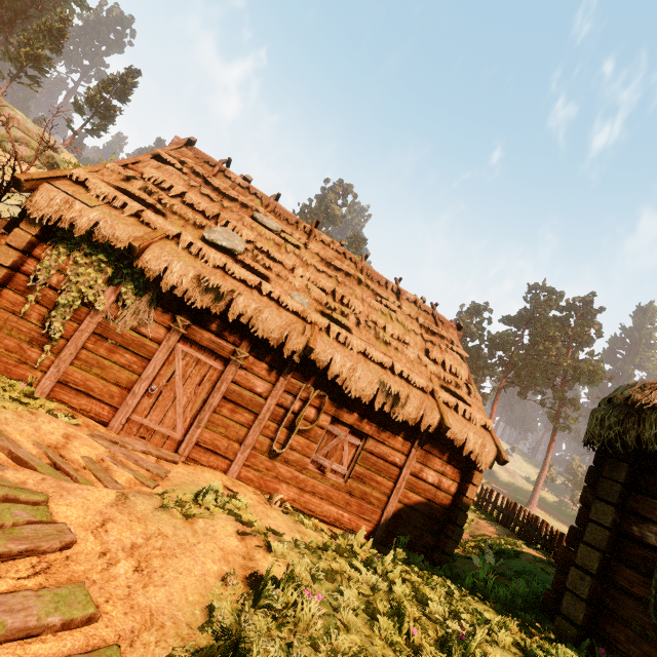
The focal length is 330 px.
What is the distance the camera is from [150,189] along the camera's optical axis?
7828 millimetres

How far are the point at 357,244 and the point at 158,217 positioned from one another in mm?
62257

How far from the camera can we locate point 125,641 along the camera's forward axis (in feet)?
7.16

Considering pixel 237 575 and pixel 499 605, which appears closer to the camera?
pixel 237 575

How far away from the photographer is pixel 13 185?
229 inches

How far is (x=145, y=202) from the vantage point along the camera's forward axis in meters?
7.72

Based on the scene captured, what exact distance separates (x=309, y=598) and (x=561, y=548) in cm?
506

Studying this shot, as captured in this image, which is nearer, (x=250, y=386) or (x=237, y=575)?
(x=237, y=575)

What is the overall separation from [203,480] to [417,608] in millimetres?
4040

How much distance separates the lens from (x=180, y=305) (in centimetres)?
715

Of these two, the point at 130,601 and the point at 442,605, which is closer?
the point at 130,601

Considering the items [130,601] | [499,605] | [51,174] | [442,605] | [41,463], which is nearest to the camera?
[130,601]

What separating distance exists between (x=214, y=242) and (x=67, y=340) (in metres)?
3.59

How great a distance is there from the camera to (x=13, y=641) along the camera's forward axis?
1.86 m

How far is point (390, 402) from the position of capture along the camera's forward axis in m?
8.12

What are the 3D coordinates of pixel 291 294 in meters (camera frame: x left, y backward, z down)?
(0.96, -8.41, -0.88)

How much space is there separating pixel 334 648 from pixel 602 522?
4.86 meters

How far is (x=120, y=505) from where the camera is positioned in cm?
351

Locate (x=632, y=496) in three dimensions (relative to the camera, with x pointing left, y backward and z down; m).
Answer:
(-4.90, -5.29, 2.70)

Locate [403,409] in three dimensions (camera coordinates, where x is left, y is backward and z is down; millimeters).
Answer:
(-1888, -8219, 2016)

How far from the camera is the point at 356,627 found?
3.43m

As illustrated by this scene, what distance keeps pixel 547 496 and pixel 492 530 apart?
6865 cm

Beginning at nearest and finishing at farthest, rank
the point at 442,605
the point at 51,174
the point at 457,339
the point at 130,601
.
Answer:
1. the point at 130,601
2. the point at 442,605
3. the point at 51,174
4. the point at 457,339
